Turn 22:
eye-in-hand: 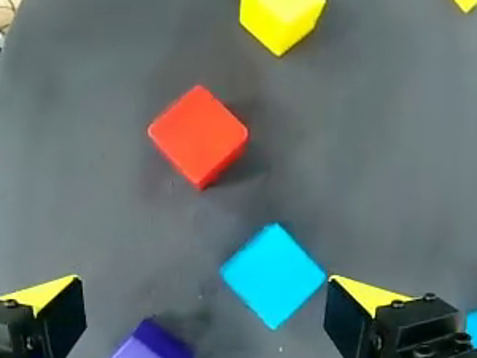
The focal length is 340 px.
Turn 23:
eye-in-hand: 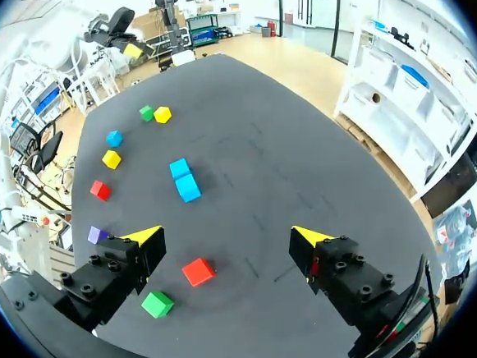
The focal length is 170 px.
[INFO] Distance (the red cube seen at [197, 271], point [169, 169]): 202 mm
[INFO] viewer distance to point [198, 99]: 440 mm
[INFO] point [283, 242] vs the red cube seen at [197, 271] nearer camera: the red cube seen at [197, 271]
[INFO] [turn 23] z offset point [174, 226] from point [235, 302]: 64 mm
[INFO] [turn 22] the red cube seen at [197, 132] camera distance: 130 mm
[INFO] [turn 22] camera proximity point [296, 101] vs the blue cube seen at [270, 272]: the blue cube seen at [270, 272]
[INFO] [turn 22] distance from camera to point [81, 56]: 164 mm
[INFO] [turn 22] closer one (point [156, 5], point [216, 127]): point [216, 127]
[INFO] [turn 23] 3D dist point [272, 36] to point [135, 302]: 4787 mm
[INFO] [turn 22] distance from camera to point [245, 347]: 147 mm
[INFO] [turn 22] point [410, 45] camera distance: 180 mm
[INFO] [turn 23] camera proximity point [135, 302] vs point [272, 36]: point [135, 302]
